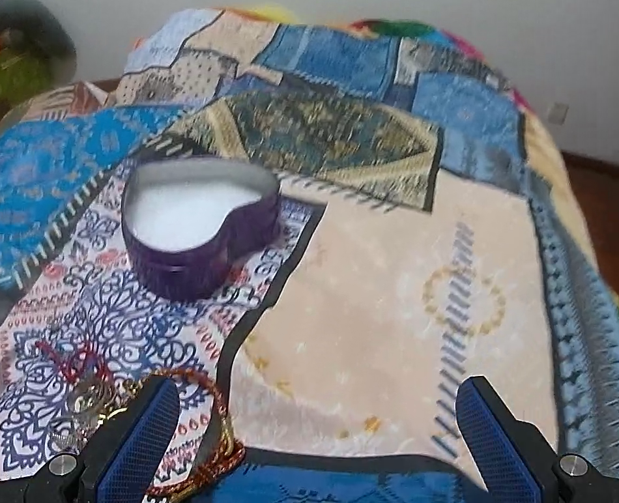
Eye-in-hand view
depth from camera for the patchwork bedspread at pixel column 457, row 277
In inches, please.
Somewhere near 9.6 in.

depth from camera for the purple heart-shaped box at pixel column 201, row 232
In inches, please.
Somewhere near 8.4 in.

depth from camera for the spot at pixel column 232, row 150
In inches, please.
Somewhere near 12.9 in.

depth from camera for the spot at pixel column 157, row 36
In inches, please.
Somewhere near 26.7 in.

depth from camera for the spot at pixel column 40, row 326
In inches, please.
Somewhere near 7.9 in.

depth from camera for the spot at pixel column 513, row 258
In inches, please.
Somewhere near 10.3 in.

